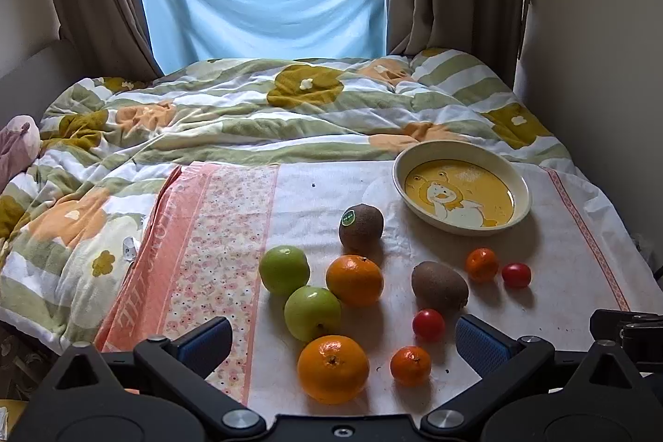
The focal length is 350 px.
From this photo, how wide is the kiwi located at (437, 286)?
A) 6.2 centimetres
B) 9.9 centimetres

A) 6.2 centimetres

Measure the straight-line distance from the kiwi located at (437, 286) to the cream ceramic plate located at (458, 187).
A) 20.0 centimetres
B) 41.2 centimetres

A) 20.0 centimetres

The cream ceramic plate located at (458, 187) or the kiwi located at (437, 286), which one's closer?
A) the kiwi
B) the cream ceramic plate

A) the kiwi

